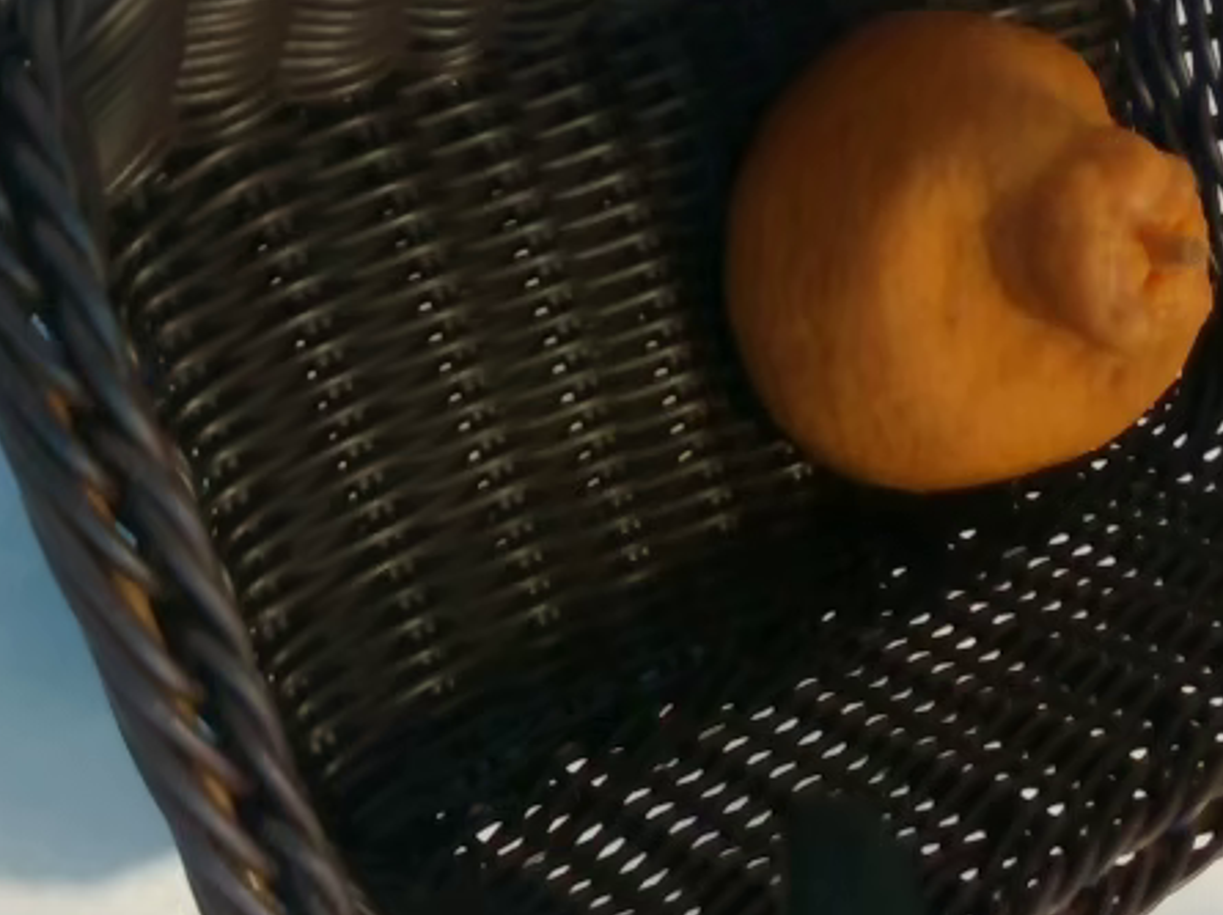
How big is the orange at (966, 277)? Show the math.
Real span: about 6.4 cm
Edge pixels: (783, 99), (1124, 431)
Apparent span = sqrt((1124 - 783)^2 + (431 - 99)^2) = 476 px
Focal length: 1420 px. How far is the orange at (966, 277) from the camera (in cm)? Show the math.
Distance = focal length * real span / apparent span = 1420 * 6.4 / 476 = 19.1 cm
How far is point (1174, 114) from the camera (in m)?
0.218
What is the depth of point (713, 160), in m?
0.196
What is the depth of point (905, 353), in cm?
18.0
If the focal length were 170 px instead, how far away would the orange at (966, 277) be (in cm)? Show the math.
Distance = focal length * real span / apparent span = 170 * 6.4 / 476 = 2.3 cm
